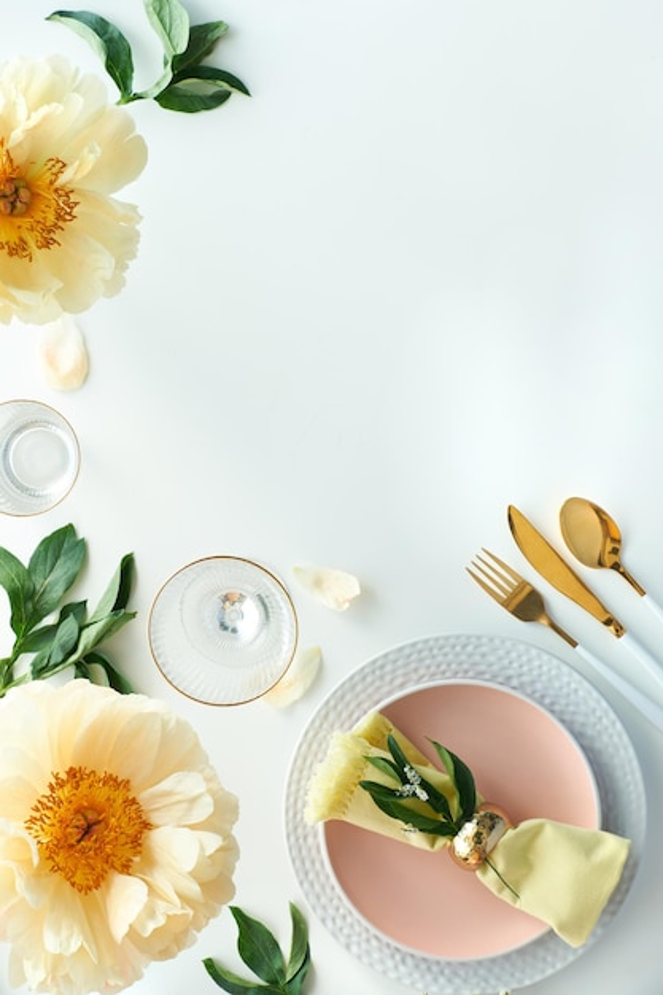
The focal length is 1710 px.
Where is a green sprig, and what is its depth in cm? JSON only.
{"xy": [423, 792], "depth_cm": 119.0}
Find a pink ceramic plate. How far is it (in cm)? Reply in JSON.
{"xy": [506, 781], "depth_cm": 122.8}
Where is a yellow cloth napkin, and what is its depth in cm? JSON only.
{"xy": [509, 868], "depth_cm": 119.8}
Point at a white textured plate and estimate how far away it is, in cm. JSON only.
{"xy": [520, 681], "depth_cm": 122.7}
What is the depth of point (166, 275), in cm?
126.8
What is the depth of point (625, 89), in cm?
123.5
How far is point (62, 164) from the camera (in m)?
1.045
